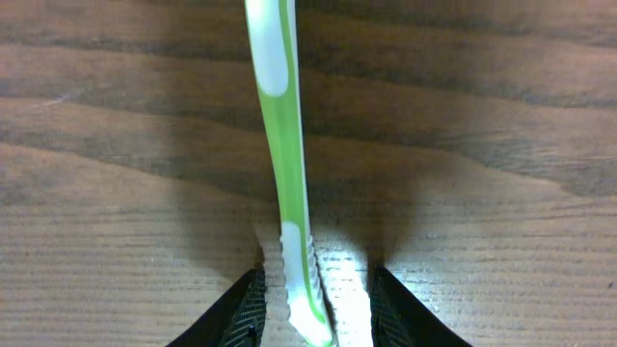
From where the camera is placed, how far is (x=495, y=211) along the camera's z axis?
0.298ft

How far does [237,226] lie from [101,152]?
45 mm

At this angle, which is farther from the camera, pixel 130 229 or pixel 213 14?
pixel 130 229

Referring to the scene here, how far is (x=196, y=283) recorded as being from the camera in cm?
10.3

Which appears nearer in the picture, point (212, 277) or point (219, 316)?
point (219, 316)

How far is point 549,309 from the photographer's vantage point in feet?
0.33

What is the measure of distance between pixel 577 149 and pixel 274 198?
0.09 m

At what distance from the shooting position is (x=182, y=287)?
0.10m

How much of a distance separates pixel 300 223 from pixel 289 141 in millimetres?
22

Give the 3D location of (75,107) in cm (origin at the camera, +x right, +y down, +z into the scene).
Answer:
(-6.5, -1.9, 8.6)

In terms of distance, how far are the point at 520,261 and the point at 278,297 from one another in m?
0.08

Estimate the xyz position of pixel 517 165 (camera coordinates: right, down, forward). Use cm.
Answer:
(5.7, -0.2, 8.6)

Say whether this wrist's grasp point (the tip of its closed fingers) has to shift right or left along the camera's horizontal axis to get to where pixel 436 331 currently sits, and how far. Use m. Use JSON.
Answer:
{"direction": "right", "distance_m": 0.025}

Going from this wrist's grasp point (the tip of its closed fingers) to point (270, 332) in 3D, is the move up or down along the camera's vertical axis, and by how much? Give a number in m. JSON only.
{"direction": "down", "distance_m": 0.021}

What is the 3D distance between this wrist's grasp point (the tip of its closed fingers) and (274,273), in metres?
0.01

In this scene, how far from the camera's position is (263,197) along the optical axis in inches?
3.61

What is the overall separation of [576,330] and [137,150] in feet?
0.49

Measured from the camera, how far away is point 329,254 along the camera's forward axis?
98 millimetres

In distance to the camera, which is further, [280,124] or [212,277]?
[212,277]

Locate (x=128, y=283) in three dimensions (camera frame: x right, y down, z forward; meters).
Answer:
(-0.061, 0.037, 0.105)

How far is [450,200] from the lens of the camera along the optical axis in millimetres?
90

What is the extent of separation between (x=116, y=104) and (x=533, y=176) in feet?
0.39

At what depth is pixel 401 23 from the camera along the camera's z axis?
0.08 metres

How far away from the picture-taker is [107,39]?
0.263ft

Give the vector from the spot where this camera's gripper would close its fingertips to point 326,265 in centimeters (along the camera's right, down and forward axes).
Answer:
(0.6, -0.5, 0.4)
